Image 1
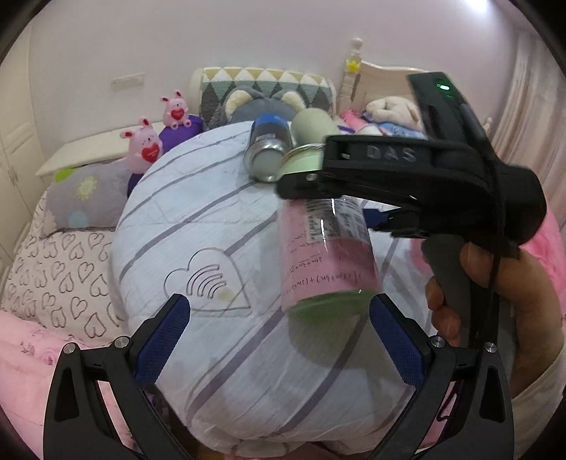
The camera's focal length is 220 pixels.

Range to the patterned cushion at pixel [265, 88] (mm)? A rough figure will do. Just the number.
859
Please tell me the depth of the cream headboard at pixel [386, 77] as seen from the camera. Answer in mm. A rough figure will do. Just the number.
952
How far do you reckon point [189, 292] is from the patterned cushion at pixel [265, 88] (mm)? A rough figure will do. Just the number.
1008
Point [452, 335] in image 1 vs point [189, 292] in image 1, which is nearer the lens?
point [452, 335] in image 1
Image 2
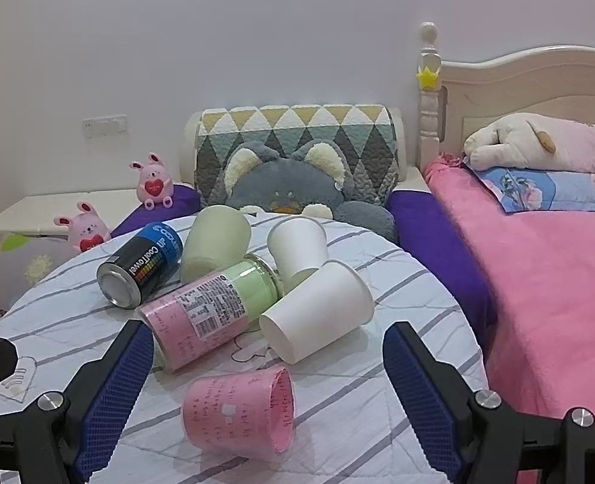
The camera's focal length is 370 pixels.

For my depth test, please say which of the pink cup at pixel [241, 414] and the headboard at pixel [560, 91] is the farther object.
headboard
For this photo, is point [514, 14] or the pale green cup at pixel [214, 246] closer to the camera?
pale green cup at pixel [214, 246]
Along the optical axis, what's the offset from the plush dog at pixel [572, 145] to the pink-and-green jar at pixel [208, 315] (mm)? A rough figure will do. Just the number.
-669
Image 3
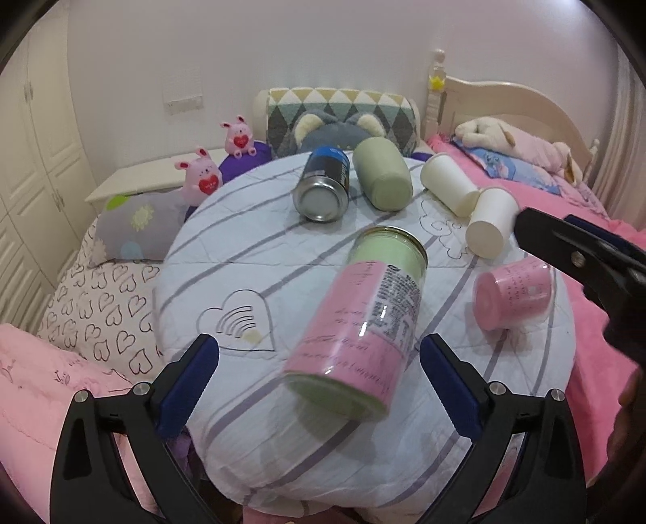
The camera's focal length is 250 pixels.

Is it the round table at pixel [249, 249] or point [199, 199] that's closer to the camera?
round table at pixel [249, 249]
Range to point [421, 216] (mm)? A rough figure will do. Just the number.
312
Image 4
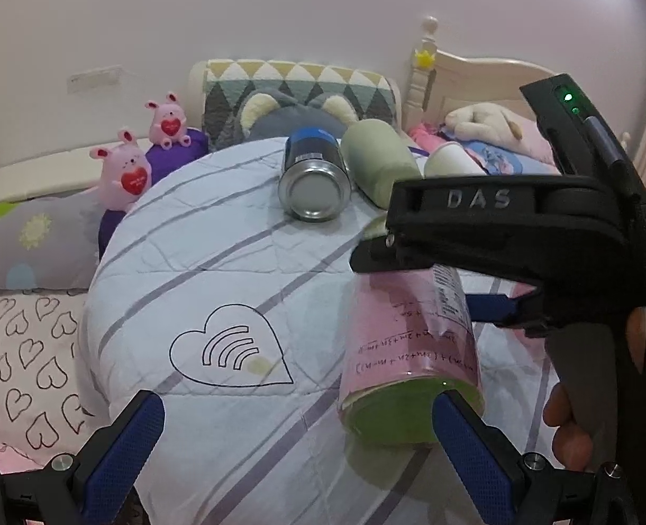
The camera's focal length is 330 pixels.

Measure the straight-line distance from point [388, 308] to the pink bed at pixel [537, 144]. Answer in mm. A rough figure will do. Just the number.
1480
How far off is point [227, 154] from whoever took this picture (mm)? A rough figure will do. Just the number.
399
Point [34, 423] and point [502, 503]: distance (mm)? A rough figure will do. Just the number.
762
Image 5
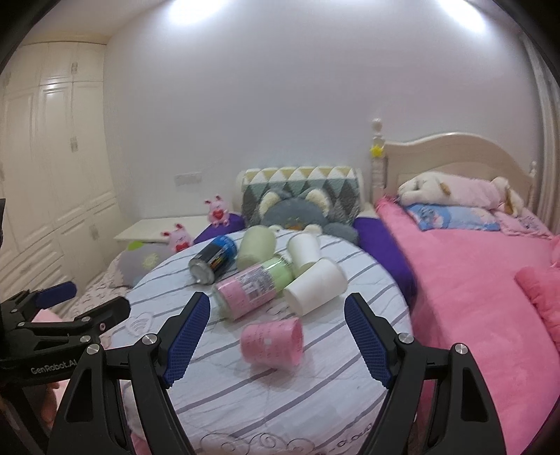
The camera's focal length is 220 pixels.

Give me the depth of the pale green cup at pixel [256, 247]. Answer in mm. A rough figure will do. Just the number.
426
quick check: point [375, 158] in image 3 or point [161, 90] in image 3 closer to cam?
point [375, 158] in image 3
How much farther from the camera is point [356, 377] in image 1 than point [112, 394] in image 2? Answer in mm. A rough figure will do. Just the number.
44
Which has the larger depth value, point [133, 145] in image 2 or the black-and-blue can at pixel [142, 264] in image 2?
point [133, 145] in image 2
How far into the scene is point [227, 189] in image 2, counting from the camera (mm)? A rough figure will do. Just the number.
1081
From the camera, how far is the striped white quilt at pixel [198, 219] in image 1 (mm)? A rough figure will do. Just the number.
211
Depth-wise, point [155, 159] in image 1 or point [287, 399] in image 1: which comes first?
point [287, 399] in image 1
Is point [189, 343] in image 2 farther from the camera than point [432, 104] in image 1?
Yes
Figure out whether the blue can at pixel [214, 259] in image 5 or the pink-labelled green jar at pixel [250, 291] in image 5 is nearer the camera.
pink-labelled green jar
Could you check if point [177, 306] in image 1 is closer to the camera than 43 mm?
No
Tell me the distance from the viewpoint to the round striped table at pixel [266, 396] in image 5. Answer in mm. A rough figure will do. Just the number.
203
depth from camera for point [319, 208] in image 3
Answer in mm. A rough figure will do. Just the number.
278
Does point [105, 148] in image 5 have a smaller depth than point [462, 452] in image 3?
No
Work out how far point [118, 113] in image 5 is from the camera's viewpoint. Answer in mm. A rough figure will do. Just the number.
1223
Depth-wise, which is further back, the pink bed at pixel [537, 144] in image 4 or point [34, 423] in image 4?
pink bed at pixel [537, 144] in image 4
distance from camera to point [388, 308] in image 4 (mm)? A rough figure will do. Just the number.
143
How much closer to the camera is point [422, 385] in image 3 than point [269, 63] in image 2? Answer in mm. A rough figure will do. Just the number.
1019
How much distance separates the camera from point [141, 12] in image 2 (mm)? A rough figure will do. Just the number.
1091
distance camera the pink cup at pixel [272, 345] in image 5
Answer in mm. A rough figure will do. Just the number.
219
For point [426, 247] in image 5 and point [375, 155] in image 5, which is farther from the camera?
point [375, 155] in image 5
